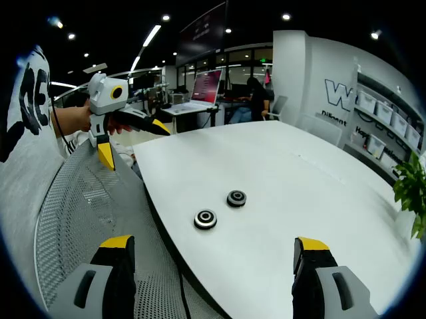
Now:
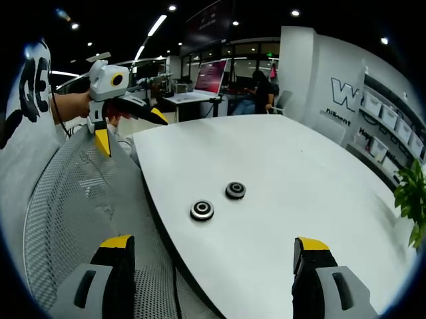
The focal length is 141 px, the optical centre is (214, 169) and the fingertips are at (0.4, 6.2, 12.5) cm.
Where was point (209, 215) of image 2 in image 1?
[213, 224]
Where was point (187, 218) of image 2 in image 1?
[191, 227]
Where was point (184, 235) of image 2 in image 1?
[188, 243]
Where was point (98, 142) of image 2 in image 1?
[102, 156]
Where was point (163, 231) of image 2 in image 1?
[168, 241]
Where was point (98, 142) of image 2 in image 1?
[101, 156]
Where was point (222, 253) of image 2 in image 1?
[227, 260]
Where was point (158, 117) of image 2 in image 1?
[160, 128]
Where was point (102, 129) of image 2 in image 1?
[104, 142]
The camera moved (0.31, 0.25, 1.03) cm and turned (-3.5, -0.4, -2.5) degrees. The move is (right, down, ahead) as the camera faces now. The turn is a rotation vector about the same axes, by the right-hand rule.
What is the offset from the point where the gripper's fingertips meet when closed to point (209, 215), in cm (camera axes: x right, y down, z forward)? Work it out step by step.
In image 1: (213, 224)
Lens distortion: small
With the camera's turn undone = (213, 224) rotated by (3.5, 0.4, 2.5) degrees = (212, 214)
Shift in x = 212 - 209 = 3 px, too small to triangulate
Depth ≈ 24.1 cm
Right of the camera ≈ -0.8 cm
Down from the camera ≈ 8.2 cm
From the fingertips = (right, down, depth) - fingertips = (-0.8, 8.2, 24.1) - (0.4, 6.2, 12.5) = (-1.2, 2.0, 11.6) cm
Between the fingers? no
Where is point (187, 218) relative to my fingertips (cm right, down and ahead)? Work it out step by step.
In image 1: (191, 227)
Lens distortion: small
With the camera's turn undone = (191, 227) rotated by (3.5, 0.4, 2.5) degrees = (190, 216)
Shift in x = 190 - 187 = 3 px, too small to triangulate
Depth ≈ 25.1 cm
Right of the camera ≈ -5.0 cm
Down from the camera ≈ 9.2 cm
From the fingertips = (right, down, depth) - fingertips = (-5.0, 9.2, 25.1) - (0.4, 6.2, 12.5) = (-5.4, 3.0, 12.6) cm
Between the fingers? no
